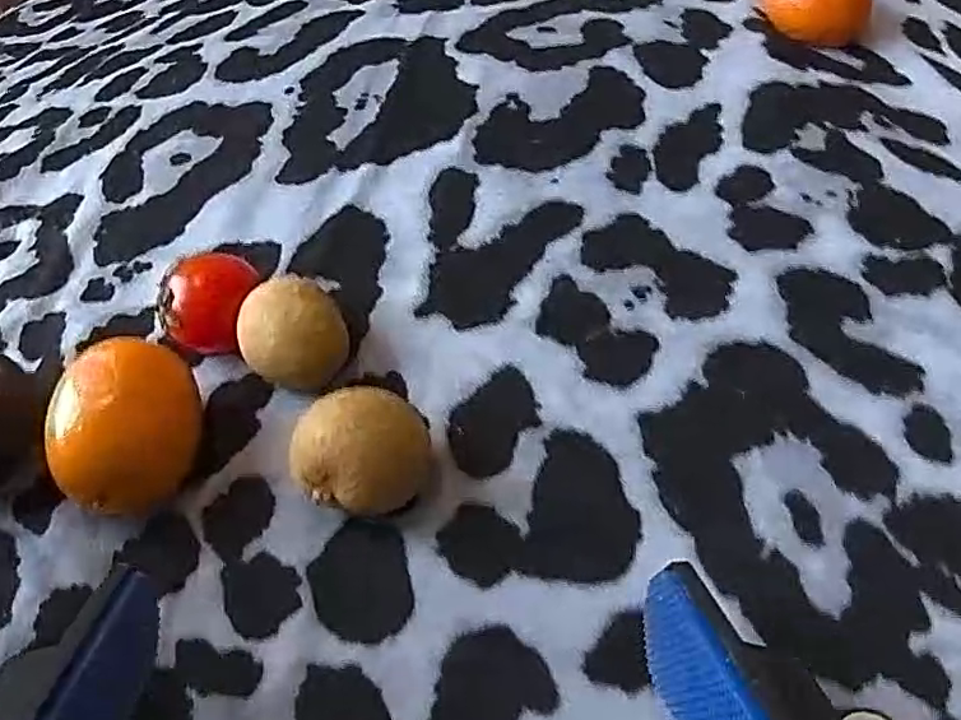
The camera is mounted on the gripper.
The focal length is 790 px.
Q1. Does the tan fruit near (363, 442) need to move down or up in the image so that it reaches the tomato near (200, 300)?
A1. up

Q2. if the fingers only open to 10 mm, is the tan fruit near (363, 442) narrow enough for them? Answer yes or no.
A2. no

Q3. The tan fruit near (363, 442) is where the tomato near (200, 300) has to end up. Which way does it move, left or right?
A3. right

